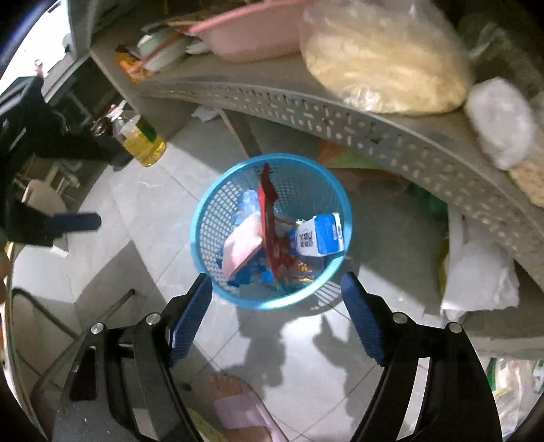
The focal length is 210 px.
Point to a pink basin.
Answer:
(252, 37)

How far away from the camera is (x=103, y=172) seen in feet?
3.45

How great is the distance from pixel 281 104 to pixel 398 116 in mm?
148

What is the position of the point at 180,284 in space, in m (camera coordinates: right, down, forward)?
(-0.294, 0.179, 0.562)

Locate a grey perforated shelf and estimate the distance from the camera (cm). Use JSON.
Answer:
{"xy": [391, 133], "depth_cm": 16.4}

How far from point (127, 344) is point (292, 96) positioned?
0.27 metres

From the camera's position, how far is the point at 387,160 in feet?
0.64

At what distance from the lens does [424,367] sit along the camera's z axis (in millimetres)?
307

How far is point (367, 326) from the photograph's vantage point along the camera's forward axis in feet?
0.27

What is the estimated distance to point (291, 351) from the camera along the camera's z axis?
0.43 meters

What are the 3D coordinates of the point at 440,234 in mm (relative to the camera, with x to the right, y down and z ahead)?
(432, 24, 433)

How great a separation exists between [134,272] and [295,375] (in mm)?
633

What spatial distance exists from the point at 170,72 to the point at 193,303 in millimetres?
640

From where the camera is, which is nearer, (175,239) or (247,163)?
(247,163)

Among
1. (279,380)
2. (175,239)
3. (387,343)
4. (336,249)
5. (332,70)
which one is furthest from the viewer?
(175,239)

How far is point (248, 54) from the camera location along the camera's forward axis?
24.3 cm

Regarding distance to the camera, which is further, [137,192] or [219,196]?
[137,192]

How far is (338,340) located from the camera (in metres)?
0.41

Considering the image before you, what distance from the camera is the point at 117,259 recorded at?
26.48 inches

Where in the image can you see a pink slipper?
(241,408)
